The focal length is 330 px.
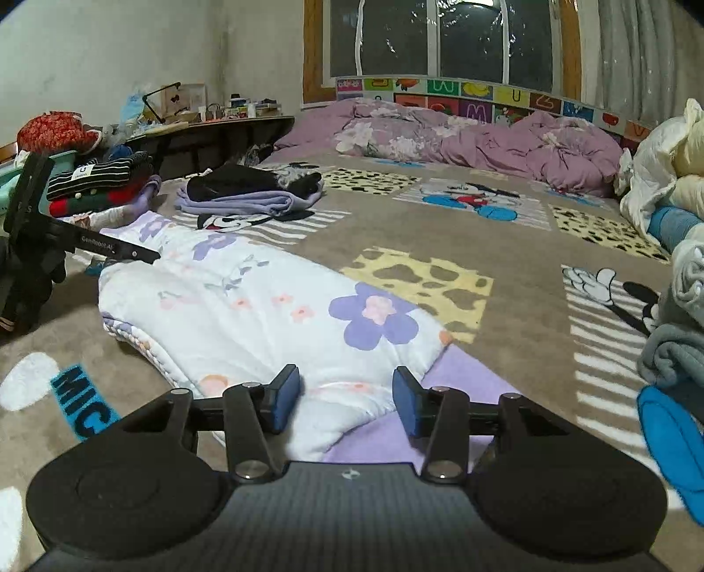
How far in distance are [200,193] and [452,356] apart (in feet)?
1.742

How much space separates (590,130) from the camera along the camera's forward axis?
93.7cm

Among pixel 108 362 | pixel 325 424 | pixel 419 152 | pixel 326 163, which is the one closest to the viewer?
pixel 325 424

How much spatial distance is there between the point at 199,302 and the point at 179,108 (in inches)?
79.85

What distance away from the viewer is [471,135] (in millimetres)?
1154

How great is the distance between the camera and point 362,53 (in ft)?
4.669

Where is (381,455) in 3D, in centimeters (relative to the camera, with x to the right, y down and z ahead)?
(1.3, 6.2, 11.7)

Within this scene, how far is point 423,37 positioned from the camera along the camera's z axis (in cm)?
127.4

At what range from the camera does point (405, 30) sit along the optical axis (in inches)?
50.58

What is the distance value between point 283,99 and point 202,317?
2.054 m

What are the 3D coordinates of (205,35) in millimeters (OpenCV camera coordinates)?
(-993, -1816, 1560)

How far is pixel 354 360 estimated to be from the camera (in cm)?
15.1

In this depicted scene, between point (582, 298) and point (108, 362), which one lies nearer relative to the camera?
point (108, 362)

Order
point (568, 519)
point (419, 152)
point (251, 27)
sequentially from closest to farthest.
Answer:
point (568, 519) < point (419, 152) < point (251, 27)

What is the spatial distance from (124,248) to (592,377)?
0.408 meters

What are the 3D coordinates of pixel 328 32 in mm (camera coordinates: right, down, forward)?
(-120, -1567, 1468)

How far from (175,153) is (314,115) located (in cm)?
93.8

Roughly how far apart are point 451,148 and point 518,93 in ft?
1.792

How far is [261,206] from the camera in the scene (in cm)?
48.9

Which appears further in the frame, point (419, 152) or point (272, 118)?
point (272, 118)

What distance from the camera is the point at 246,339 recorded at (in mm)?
168

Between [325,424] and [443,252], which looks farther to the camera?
[443,252]

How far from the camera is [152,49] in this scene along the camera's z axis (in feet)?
4.163
